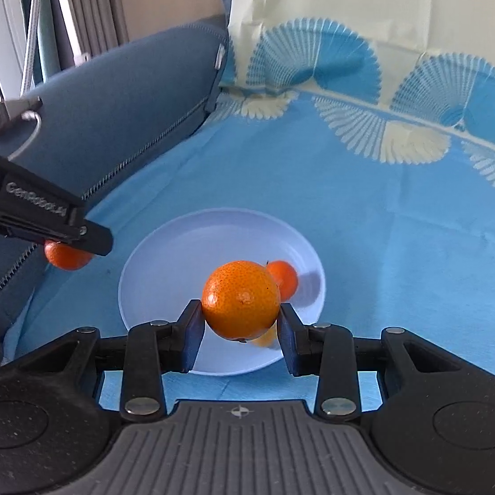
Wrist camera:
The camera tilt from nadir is 41°.
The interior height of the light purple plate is 0.019 m.
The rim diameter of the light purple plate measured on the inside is 0.183 m.
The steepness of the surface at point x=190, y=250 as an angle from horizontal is 8°.
